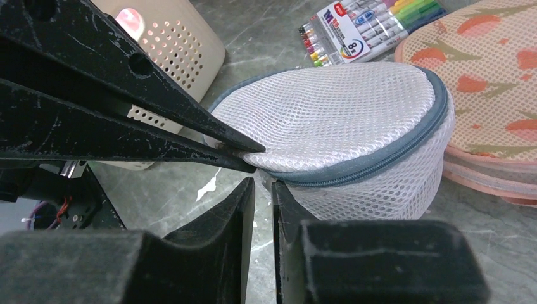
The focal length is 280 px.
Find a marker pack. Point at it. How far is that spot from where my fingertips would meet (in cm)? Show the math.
Where the fingertips would meet: at (262, 185), depth: about 14.9 cm
Marker pack: at (356, 28), depth: about 31.5 cm
Ahead = object depth - fingertip depth = 31.5 - 14.9 = 16.6 cm
Right of the fingertips: about 10.2 cm
Down from the fingertips: about -15.9 cm
Distance = sqrt(ahead^2 + right^2 + down^2) = sqrt(16.6^2 + 10.2^2 + (-15.9)^2) = 25.1 cm
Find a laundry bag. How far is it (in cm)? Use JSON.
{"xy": [351, 123], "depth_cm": 16.0}
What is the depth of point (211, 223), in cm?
8.4
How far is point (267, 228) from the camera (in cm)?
29.6
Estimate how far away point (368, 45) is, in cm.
30.3
